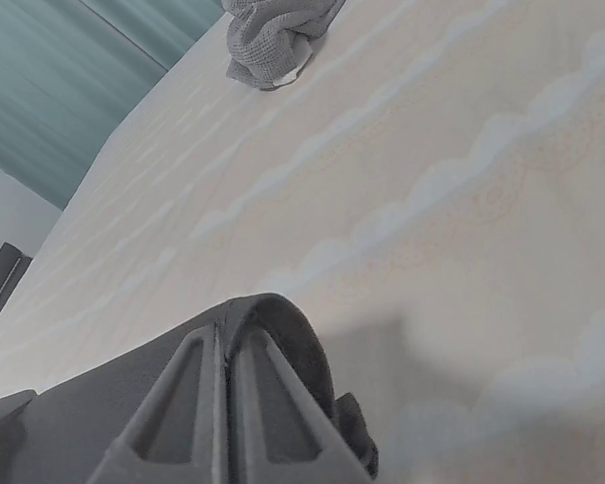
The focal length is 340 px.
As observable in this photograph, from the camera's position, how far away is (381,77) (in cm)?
18.7

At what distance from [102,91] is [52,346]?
173.0cm

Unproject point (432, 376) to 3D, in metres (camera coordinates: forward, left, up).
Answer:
(0.102, -0.039, -0.040)

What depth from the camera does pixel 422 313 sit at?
0.11 metres

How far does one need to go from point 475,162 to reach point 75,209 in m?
0.93

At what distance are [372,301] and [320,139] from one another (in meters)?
0.11

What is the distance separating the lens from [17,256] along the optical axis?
1932 millimetres

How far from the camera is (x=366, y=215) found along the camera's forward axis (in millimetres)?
149

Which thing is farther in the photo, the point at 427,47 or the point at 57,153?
the point at 57,153

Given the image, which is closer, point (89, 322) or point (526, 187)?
point (526, 187)

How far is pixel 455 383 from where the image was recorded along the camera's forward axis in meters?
0.10

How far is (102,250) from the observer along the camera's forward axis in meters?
0.39

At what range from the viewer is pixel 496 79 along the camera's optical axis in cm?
13.0

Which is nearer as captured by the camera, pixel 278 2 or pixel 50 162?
pixel 278 2

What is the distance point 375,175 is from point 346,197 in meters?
0.02

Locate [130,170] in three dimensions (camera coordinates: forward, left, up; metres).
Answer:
(0.544, 0.301, 0.117)

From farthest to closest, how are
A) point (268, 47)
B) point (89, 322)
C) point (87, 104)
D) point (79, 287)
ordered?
point (87, 104)
point (79, 287)
point (89, 322)
point (268, 47)

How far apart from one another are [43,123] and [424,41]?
2.33 m

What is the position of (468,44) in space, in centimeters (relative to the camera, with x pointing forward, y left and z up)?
(14.9, -8.8, 9.1)

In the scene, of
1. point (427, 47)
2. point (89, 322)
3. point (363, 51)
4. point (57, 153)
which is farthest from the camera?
point (57, 153)

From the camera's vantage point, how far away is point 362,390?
0.373ft

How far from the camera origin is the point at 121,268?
0.31m

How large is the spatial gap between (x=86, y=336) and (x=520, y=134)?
0.35 m
